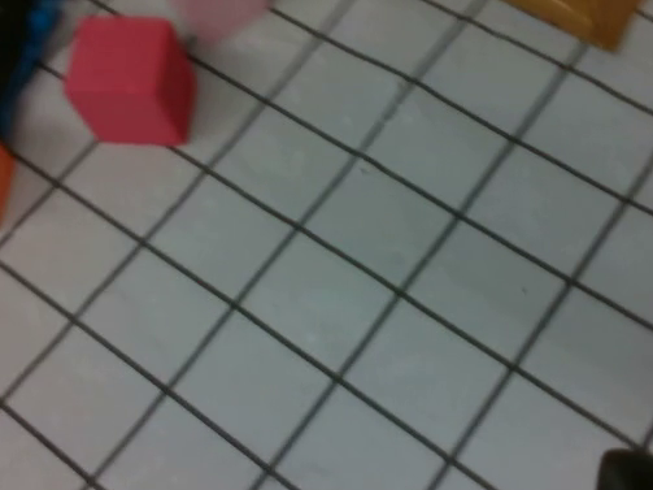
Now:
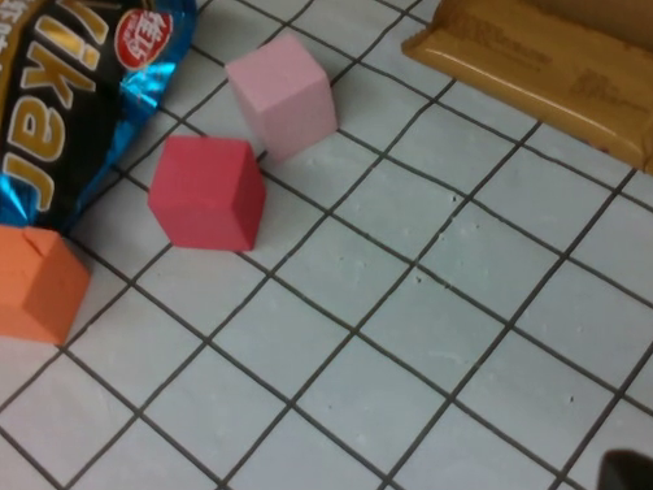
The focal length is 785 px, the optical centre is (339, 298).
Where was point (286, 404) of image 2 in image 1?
[229, 306]
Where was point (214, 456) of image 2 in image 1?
[157, 361]
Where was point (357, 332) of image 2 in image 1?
[301, 227]
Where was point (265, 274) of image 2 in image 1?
[201, 170]
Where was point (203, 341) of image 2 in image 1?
[138, 242]
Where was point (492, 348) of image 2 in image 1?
[442, 240]
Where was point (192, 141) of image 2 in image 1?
[107, 21]
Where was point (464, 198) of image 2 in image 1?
[410, 82]
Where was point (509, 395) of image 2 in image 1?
[459, 287]
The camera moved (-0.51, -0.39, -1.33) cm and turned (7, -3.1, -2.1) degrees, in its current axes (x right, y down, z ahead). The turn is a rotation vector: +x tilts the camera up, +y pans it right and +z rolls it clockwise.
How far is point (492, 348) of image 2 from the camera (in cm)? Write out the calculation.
In image 1: (442, 240)
Lens distortion: small
Without the rotation = (442, 240) rotated by (-7, 3.1, 2.1) degrees = (486, 341)
Shift in y = 341 - 348 = -7 px, too small to triangulate
Estimated depth ≈ 31.1 cm
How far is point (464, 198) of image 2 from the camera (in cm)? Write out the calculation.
In image 1: (410, 82)
Lens distortion: small
Without the rotation = (410, 82) rotated by (-7, 3.1, 2.1) degrees = (457, 185)
Shift in y = 185 - 198 = -13 px
Pixels from centre = 185 - 298 = -113 px
Depth = (focal length · move down - pixels from centre · move ahead) / shift = (785 · (-0.39) - (-113) · (-1.33)) / (-13) = (-306.15 - 150.29) / (-13) = -456.44 / (-13) = 35.1 cm
